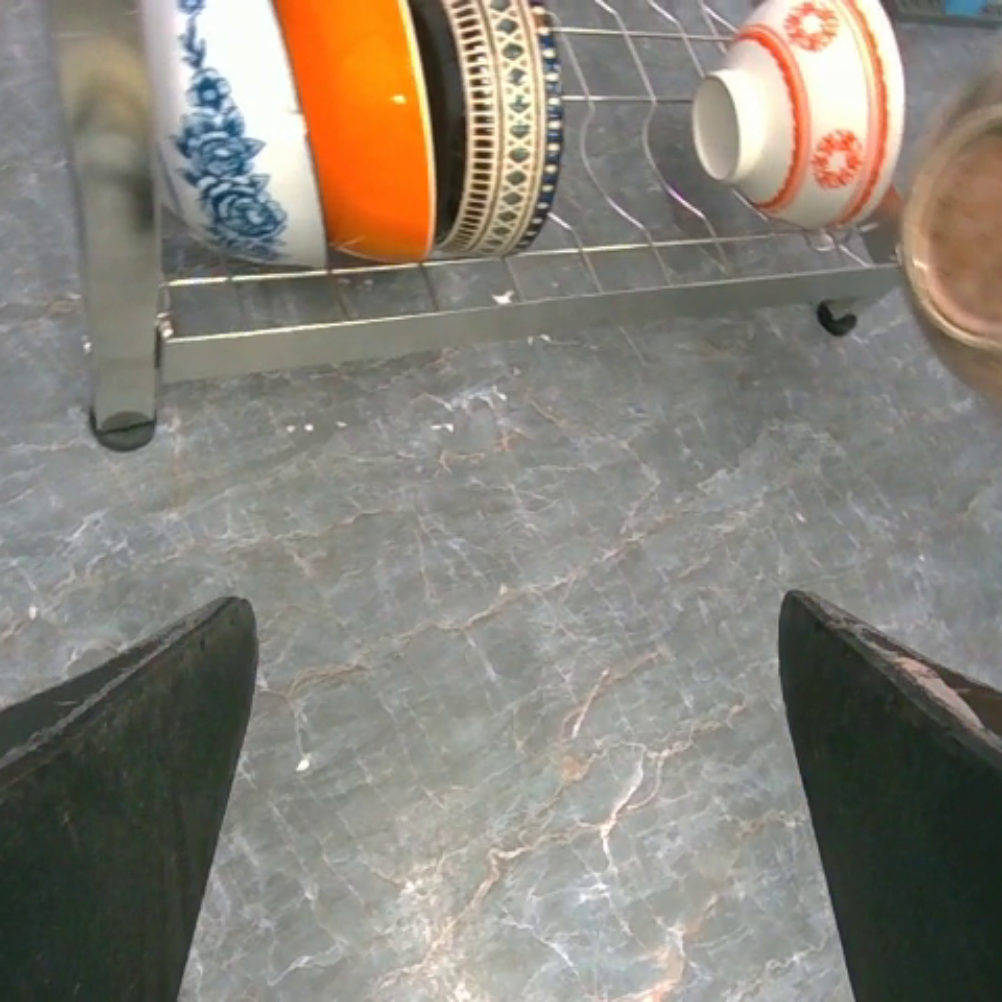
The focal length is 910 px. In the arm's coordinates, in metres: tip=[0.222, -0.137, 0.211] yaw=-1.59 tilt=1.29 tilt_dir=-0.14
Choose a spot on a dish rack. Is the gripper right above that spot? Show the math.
Dish rack: pixel (656, 249)
Where the gripper would land: (302, 753)
Error right in the picture: about 0.161 m
Error up in the picture: about 0.262 m
Picture right, in the arm's axes = (cos(yaw), sin(yaw)) = (cos(-1.59), sin(-1.59)) = (-0.019, -1.000)
Picture up, in the arm's axes = (-sin(yaw), cos(yaw)) = (1.000, -0.019)
Move = error right * picture right + error up * picture up = 0.161 * (-0.019, -1.000) + 0.262 * (1.000, -0.019) = (0.259, -0.166) m
New position = tip + move = (0.222, -0.137) + (0.259, -0.166) = (0.481, -0.303) m
Length of the move = sqrt(0.259^2 + (-0.166)^2) = 0.308 m
Lined up (within 0.02 m)? 0.308 >= 0.02, so no
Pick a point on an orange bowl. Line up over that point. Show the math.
Orange bowl: pixel (391, 165)
Where the gripper would land: (302, 753)
Error right in the picture: about -0.007 m (measured in the arm's xy plane; from this camera angle, the point appears right of the landing spot)
Error up in the picture: about 0.164 m
Picture right, in the arm's axes = (cos(yaw), sin(yaw)) = (cos(-1.59), sin(-1.59)) = (-0.019, -1.000)
Picture up, in the arm's axes = (-sin(yaw), cos(yaw)) = (1.000, -0.019)
Move = error right * picture right + error up * picture up = -0.007 * (-0.019, -1.000) + 0.164 * (1.000, -0.019) = (0.164, 0.004) m
New position = tip + move = (0.222, -0.137) + (0.164, 0.004) = (0.386, -0.133) m
Length of the move = sqrt(0.164^2 + 0.004^2) = 0.164 m
Already lined up (within 0.02 m)? 0.164 >= 0.02, so no
